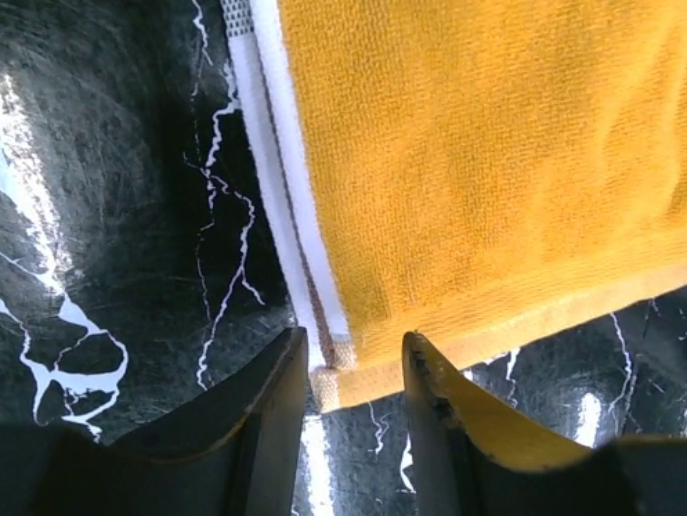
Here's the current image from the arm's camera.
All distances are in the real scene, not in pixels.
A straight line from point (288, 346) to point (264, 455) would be 37 mm long.
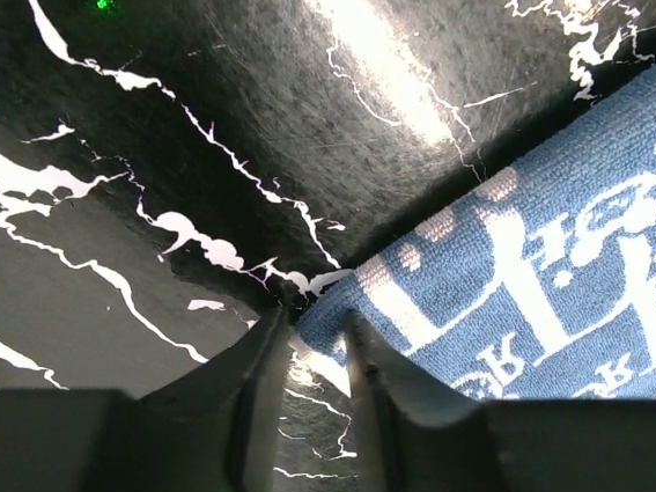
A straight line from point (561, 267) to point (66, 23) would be 159 mm long.
